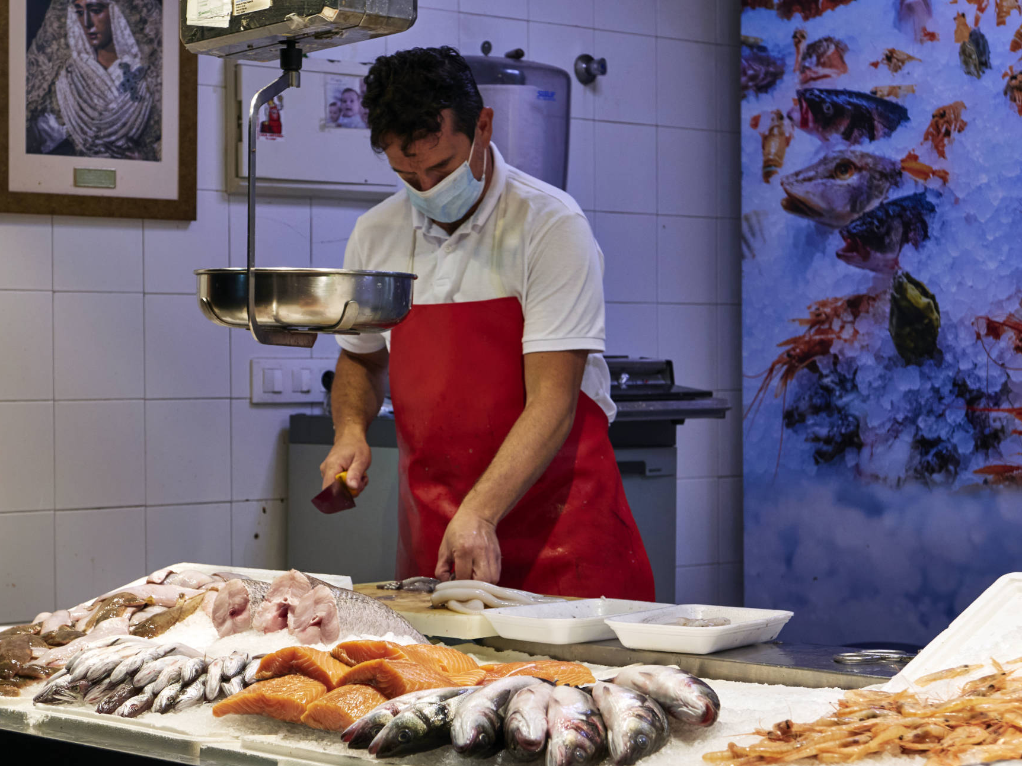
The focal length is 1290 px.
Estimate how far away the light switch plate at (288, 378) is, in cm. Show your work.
Edge pixels: (250, 367), (334, 366)
Real size ~ 26.3 cm
Size in pixels = sqrt((334 - 250)**2 + (367 - 366)**2) = 84 px
Depth = focal length * real size / size in pixels = 1290 * 26.3 / 84 = 403.9 cm
